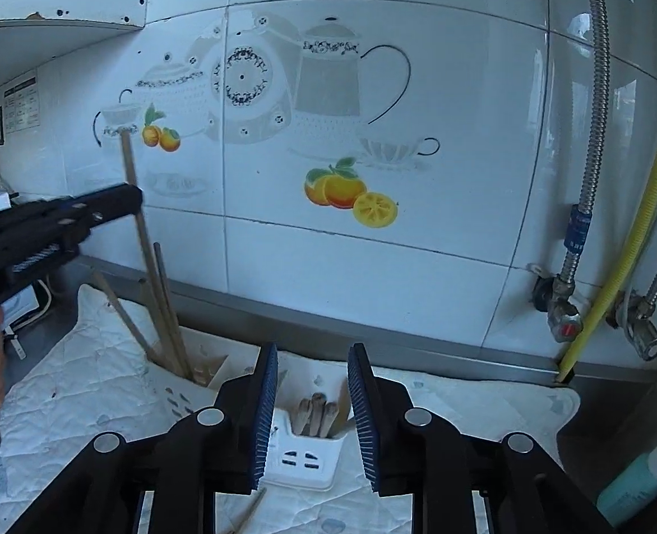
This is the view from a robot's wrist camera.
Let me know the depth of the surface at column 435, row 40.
26.0 centimetres or so.
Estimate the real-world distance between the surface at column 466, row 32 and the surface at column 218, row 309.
Estimated: 42.7 centimetres.
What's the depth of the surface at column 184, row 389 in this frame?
Its depth is about 27.4 centimetres.
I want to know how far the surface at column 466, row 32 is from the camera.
Approximately 24.8 centimetres.
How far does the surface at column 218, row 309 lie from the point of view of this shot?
43.1 centimetres.
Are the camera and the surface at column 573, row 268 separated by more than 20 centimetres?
yes
